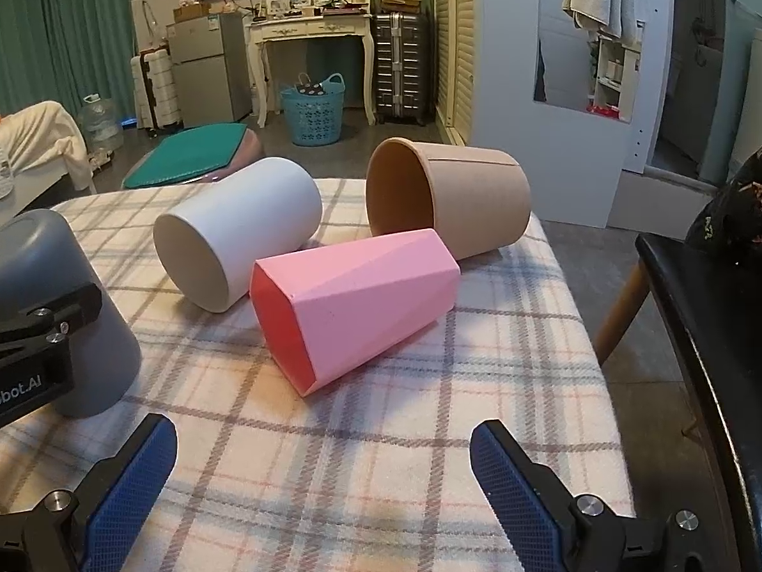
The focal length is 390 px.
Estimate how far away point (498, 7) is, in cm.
82.3
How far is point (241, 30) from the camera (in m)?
2.19
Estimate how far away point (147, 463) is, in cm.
9.0
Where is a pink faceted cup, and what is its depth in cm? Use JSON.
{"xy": [358, 306], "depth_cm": 16.6}
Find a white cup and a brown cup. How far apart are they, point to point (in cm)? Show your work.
White cup: at (236, 233), depth: about 21.1 cm
Brown cup: at (447, 201), depth: about 20.3 cm
Offset across the image: about 11.7 cm
Depth offset = 21.1 - 20.3 = 0.8 cm
Straight-line distance = sqrt(offset across the image^2 + depth offset^2) = sqrt(11.7^2 + 0.8^2) = 11.7 cm
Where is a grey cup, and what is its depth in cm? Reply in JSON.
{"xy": [34, 259], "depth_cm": 13.5}
